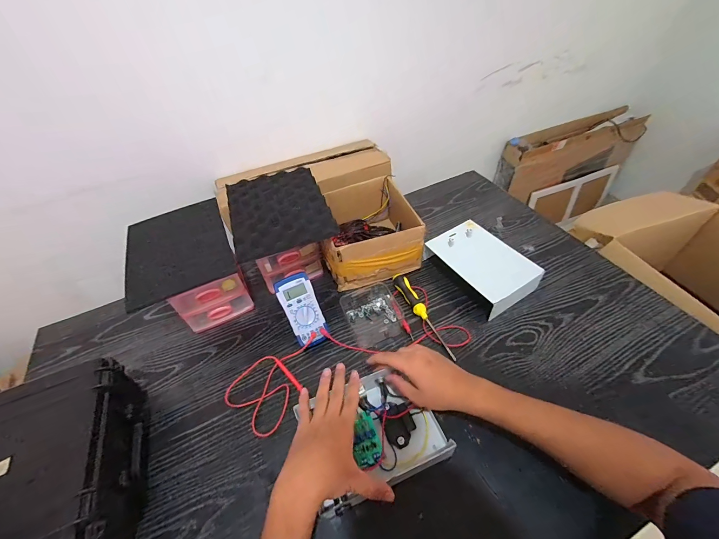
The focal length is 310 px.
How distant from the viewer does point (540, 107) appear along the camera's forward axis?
1681mm

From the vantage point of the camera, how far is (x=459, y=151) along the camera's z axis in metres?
2.255

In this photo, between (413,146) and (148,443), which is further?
(413,146)

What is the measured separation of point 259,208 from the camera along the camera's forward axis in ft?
2.103

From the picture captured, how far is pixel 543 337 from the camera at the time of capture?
1.954 ft

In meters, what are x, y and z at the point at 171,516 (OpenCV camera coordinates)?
(-0.273, 0.358, 0.449)

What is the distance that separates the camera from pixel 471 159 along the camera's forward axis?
2254 millimetres

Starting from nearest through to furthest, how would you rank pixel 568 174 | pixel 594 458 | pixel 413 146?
pixel 594 458 < pixel 568 174 < pixel 413 146

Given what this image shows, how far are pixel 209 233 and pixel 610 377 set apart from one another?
79.9cm

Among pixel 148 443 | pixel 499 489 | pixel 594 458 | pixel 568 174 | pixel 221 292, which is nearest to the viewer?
pixel 594 458

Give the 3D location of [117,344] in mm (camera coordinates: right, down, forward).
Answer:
(-512, 158, 657)

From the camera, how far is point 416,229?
0.640 m

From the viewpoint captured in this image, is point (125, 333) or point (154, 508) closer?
point (154, 508)

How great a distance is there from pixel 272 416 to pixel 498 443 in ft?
1.203

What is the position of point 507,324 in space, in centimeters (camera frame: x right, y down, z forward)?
(29.2, 10.8, 61.4)

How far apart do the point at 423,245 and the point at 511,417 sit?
0.374 m

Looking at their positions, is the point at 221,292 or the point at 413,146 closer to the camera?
the point at 221,292

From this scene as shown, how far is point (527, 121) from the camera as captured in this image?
1.781 m

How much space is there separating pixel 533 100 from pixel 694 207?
1128 millimetres

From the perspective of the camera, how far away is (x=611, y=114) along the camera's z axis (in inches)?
60.07

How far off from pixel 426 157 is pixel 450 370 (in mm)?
2326

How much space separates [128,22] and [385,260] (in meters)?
1.295

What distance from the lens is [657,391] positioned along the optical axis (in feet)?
1.738
